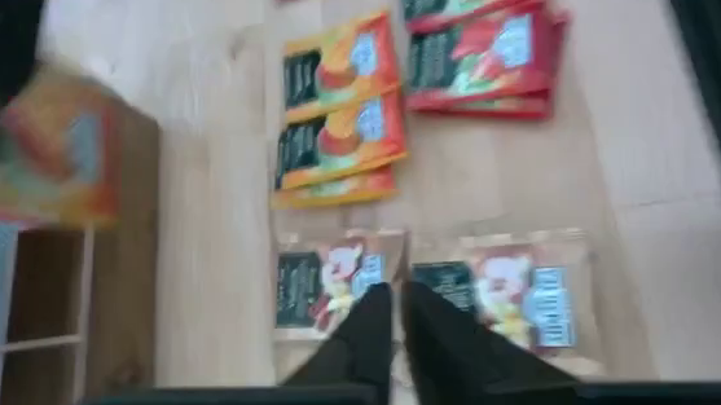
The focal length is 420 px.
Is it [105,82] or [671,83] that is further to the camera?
[105,82]

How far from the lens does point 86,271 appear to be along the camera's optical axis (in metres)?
0.241

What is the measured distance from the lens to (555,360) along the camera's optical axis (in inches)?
6.55

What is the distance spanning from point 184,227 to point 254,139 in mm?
79

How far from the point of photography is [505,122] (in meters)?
0.228

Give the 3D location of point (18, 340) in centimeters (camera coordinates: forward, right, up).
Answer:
(25.5, -21.6, -8.8)

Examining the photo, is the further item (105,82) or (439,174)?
(105,82)

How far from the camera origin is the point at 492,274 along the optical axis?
0.185 m

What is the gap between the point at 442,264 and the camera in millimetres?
197

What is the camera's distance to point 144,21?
36.5 cm

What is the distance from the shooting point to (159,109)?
0.329 meters

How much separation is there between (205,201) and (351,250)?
11.9 centimetres

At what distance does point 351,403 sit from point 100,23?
0.466m

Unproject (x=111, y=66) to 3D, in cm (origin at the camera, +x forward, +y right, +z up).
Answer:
(36.5, -21.8, 11.9)

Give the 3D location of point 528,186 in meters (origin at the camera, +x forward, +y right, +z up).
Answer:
(0.215, 0.086, 0.008)

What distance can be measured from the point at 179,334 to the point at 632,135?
0.284 meters

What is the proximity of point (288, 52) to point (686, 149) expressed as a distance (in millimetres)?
236

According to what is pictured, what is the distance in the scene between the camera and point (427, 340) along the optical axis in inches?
3.03

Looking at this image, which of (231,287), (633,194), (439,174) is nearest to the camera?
(633,194)

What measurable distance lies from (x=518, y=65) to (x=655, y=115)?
69mm

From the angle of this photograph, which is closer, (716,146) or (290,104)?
(716,146)

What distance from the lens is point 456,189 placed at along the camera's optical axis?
8.98 inches

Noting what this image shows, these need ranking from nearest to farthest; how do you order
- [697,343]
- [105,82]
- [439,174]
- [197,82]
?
[697,343]
[439,174]
[197,82]
[105,82]
